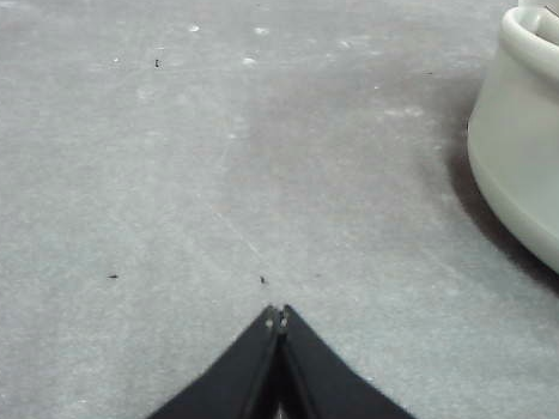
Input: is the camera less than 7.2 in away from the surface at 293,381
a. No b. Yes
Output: b
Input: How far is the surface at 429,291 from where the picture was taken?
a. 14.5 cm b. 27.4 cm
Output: b
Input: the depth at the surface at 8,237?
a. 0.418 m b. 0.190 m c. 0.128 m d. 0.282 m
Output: d
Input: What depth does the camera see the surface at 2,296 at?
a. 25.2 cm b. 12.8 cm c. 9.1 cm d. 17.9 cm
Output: a
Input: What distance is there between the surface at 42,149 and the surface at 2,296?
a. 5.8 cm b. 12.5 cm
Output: b
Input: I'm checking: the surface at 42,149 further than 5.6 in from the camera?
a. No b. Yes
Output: b
